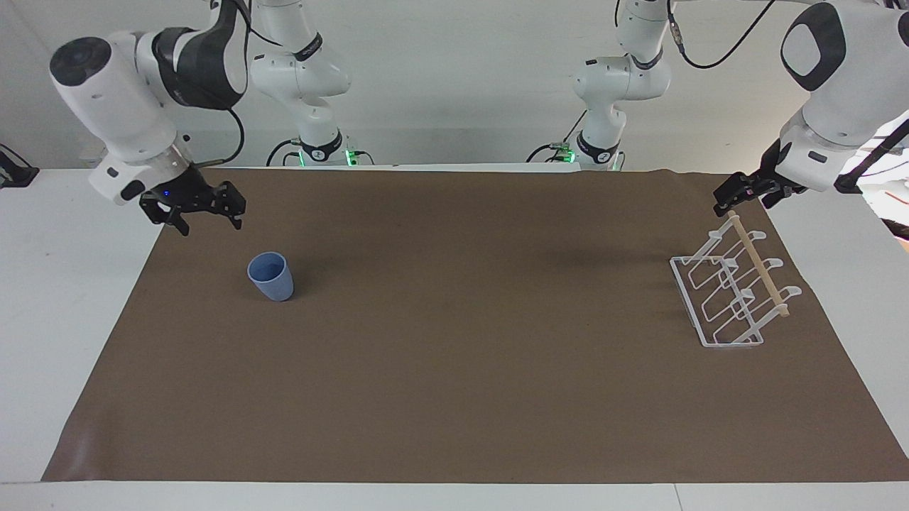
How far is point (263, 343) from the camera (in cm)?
92.7
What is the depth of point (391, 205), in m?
1.166
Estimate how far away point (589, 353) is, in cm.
92.8
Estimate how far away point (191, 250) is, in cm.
106.7
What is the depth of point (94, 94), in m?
0.504
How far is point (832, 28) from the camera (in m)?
0.518
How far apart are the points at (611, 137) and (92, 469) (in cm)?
139.6
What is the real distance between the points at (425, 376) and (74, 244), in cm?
92.5
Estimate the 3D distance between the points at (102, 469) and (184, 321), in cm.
29.8
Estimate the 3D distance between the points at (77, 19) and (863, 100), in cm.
207.7
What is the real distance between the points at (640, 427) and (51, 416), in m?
1.125
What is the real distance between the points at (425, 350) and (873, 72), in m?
0.797
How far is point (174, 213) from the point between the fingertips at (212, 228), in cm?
7.8
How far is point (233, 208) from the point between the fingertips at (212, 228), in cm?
9.0
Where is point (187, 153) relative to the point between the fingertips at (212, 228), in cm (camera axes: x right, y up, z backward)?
4.8, 9.9, 15.4
